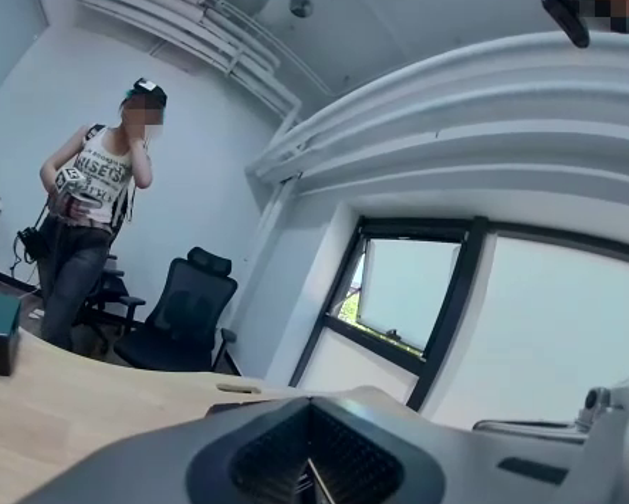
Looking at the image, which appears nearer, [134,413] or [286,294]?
[134,413]

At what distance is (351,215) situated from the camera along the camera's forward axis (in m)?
1.658

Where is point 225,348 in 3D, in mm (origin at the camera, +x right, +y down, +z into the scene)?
(-493, 517, 1033)

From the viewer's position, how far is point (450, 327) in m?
0.895

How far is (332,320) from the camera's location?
1.493 metres

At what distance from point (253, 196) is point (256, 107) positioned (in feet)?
3.300

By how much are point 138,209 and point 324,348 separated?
1.950m

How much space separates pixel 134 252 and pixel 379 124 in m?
2.061

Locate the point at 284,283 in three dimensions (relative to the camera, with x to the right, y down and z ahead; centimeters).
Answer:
(-23.3, 24.1, 164.9)

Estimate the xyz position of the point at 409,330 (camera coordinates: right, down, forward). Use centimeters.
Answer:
(64.6, 50.5, 130.7)

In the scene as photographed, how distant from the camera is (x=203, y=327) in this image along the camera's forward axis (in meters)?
1.230

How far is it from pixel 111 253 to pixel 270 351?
1.608 m

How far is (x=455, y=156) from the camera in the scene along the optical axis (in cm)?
103.2

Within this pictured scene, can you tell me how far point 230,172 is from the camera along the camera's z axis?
205.9 cm

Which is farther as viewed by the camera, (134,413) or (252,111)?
(252,111)

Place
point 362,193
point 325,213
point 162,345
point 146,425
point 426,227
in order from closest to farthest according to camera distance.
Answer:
point 146,425
point 162,345
point 426,227
point 362,193
point 325,213

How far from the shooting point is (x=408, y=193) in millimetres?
1172

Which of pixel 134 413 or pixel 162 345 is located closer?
pixel 134 413

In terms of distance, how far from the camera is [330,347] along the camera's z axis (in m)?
1.433

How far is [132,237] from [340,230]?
5.756ft

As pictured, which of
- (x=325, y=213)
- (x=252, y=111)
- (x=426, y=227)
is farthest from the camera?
(x=252, y=111)

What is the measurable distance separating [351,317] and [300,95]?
2309 millimetres

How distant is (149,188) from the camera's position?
160.7cm
